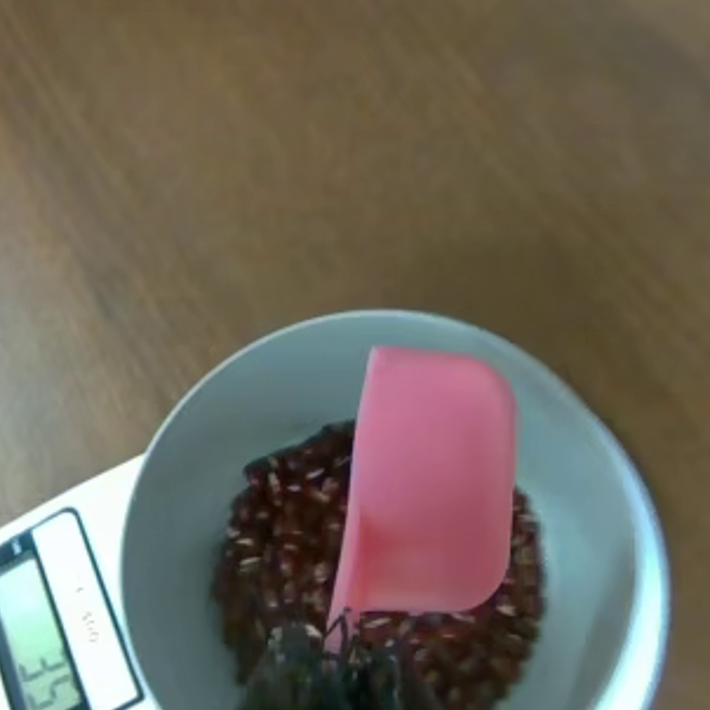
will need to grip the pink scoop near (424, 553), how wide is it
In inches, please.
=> Approx. 0.9 in.
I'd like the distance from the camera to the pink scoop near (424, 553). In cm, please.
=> Approx. 10.2 cm.
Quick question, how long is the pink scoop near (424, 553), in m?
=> Approx. 0.036 m.
